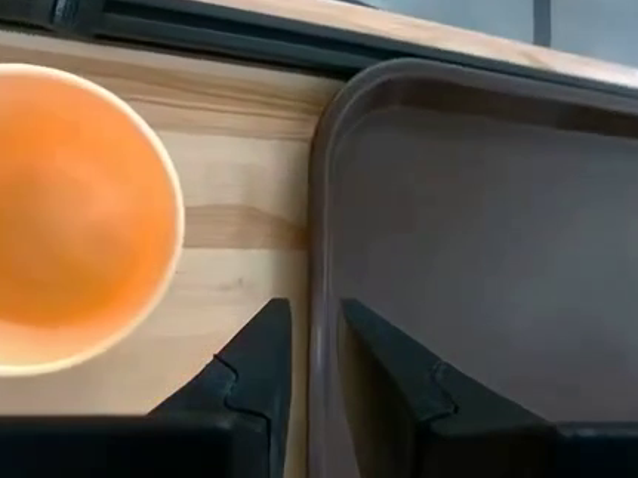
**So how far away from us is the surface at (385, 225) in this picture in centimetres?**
27.7

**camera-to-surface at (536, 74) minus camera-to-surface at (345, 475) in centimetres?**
4.2

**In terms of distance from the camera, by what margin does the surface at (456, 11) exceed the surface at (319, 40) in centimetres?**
102.7

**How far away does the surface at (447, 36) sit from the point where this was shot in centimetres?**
29.3

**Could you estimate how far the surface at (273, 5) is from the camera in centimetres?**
24.6

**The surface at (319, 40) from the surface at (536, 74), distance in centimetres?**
14.5

